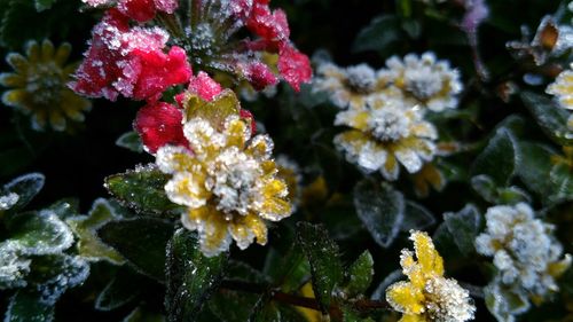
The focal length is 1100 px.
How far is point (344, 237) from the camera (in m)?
0.21
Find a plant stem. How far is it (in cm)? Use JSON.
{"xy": [299, 298], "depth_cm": 18.7}
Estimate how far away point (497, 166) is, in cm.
21.1
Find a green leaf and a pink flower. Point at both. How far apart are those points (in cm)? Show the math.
Green leaf: pixel (190, 276), depth: about 16.6 cm
Pink flower: pixel (130, 62), depth: about 16.7 cm
Difference in the image plane: about 3.4 cm
Depth difference = 16.7 - 16.6 = 0.1 cm
Total distance = sqrt(difference in the image plane^2 + depth difference^2) = sqrt(3.4^2 + 0.1^2) = 3.4 cm
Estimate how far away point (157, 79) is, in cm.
16.7
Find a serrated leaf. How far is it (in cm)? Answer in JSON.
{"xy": [321, 261], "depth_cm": 17.8}
